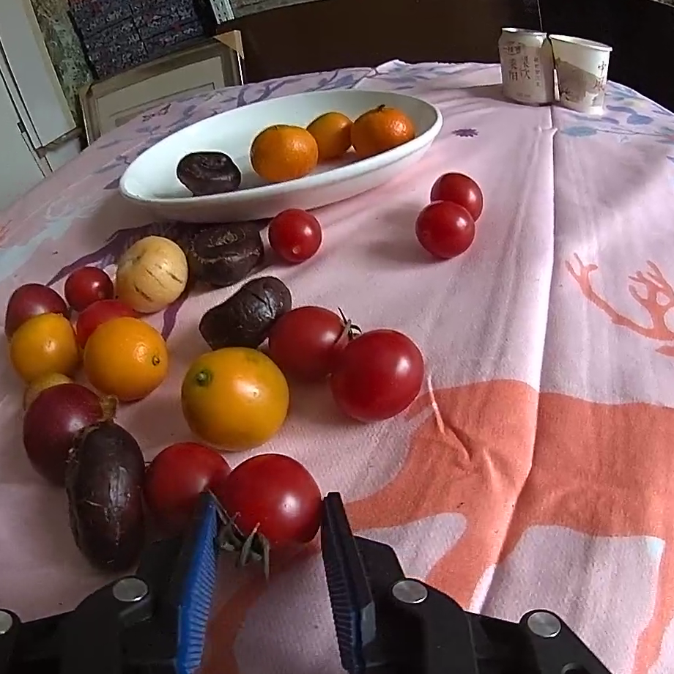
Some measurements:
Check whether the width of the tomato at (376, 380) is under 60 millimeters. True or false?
True
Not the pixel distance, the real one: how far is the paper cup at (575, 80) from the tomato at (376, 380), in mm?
471 millimeters
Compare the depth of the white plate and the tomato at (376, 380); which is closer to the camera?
The tomato
